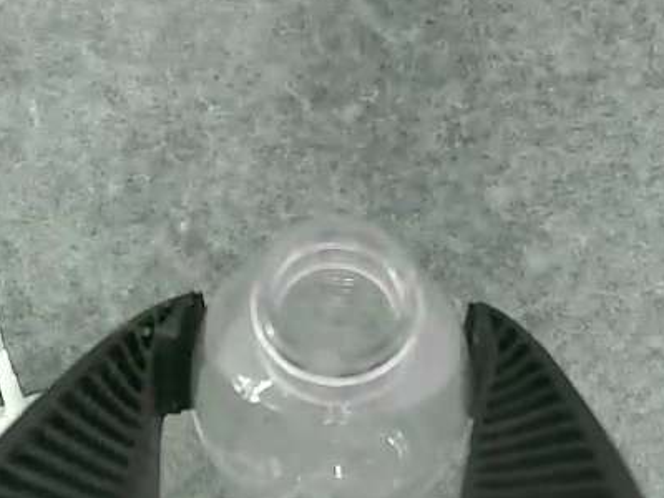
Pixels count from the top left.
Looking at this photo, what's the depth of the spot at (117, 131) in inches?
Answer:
9.2 in.
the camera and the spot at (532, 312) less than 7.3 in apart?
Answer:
No.
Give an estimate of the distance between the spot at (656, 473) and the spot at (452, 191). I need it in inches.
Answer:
4.4 in.
